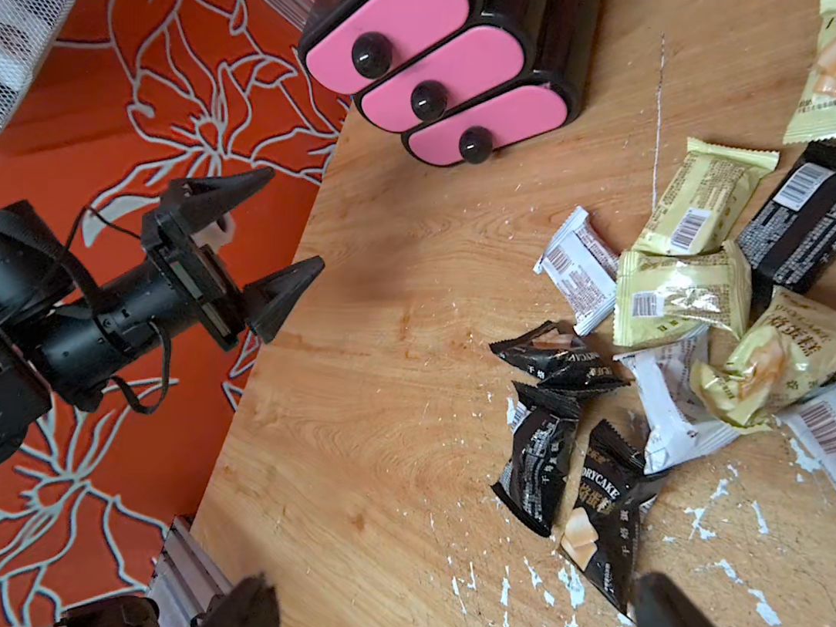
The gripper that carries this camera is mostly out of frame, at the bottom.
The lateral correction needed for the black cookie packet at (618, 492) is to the right.
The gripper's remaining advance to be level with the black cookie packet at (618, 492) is 0.13 metres.
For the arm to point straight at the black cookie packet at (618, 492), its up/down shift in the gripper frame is 0.10 metres down.
